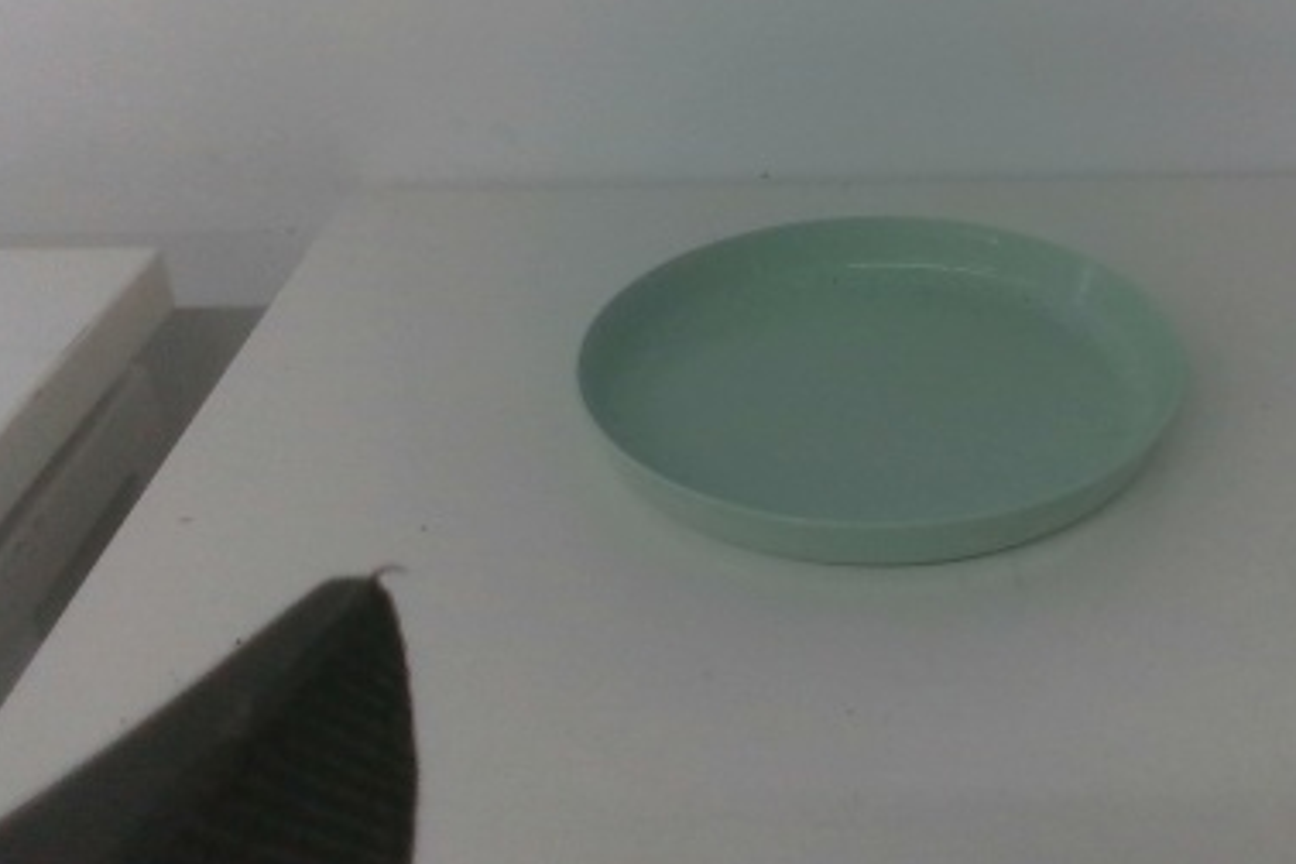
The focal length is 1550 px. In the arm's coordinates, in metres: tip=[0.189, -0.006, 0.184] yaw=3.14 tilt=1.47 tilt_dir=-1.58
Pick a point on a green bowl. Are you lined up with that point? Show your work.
Green bowl: pixel (876, 385)
Spot straight below the gripper: below the picture
Error right in the picture ≈ 0.011 m
Error up in the picture ≈ 0.320 m
Picture right, in the arm's axes = (cos(yaw), sin(yaw)) = (cos(3.14), sin(3.14)) = (-1.000, 0.002)
Picture up, in the arm's axes = (-sin(yaw), cos(yaw)) = (-0.002, -1.000)
Move = error right × picture right + error up × picture up = 0.011 × (-1.000, 0.002) + 0.320 × (-0.002, -1.000) = (-0.012, -0.320) m
New position = tip + move = (0.189, -0.006) + (-0.012, -0.320) = (0.177, -0.326) m
Length of the move = √((-0.012)² + (-0.320)²) = 0.320 m
Lined up (within 0.02 m)? 0.320 ≥ 0.02, so no
